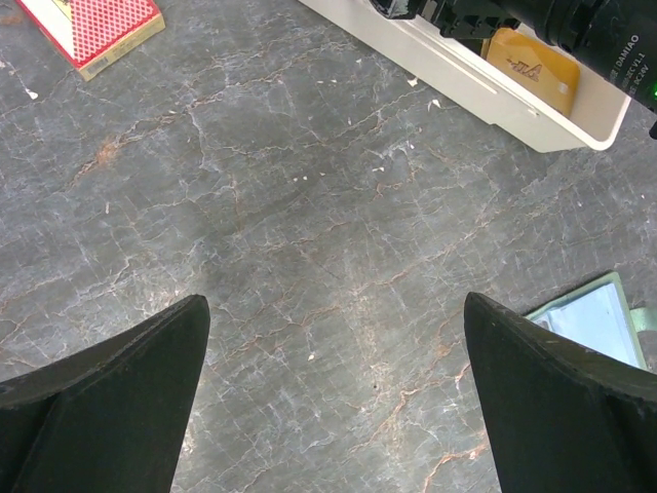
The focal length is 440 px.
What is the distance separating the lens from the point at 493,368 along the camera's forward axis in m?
0.12

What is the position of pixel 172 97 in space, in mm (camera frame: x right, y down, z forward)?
(-108, -104, 310)

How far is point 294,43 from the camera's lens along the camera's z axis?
329 mm

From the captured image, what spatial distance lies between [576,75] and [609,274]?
0.18 meters

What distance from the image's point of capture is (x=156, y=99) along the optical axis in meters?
0.31

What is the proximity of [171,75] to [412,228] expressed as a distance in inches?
8.16

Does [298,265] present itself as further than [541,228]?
No

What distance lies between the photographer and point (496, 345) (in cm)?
11.7

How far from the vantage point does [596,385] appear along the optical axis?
0.07 m

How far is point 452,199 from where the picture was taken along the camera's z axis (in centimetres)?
35.7

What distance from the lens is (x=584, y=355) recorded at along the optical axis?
3.53 inches

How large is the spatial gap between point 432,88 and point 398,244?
12.9 centimetres

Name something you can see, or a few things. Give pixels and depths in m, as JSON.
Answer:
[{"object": "tan card", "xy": [532, 67], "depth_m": 0.357}]

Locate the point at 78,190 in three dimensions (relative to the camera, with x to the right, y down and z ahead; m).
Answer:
(-0.165, -0.037, 0.296)

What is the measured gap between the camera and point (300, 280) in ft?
1.08

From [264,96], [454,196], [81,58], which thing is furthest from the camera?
[454,196]

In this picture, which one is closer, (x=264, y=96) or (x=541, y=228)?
(x=264, y=96)

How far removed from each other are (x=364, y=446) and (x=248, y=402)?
9.7cm
